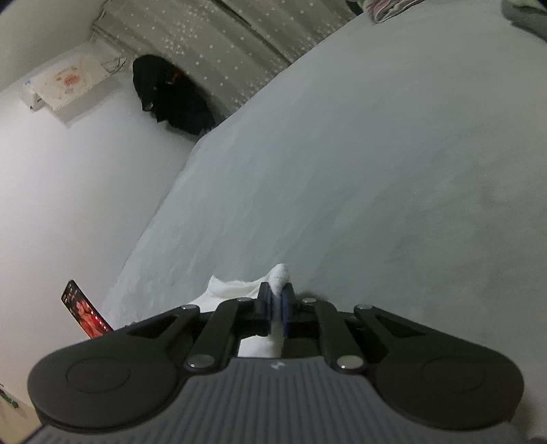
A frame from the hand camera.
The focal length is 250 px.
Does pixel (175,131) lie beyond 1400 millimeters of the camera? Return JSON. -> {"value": true}
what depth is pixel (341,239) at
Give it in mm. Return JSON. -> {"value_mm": 200}
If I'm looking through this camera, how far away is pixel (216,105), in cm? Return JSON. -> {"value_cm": 234.3}
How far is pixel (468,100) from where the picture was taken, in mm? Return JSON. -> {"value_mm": 164}
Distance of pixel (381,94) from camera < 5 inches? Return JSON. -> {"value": false}
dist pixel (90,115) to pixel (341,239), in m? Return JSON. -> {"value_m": 2.405}
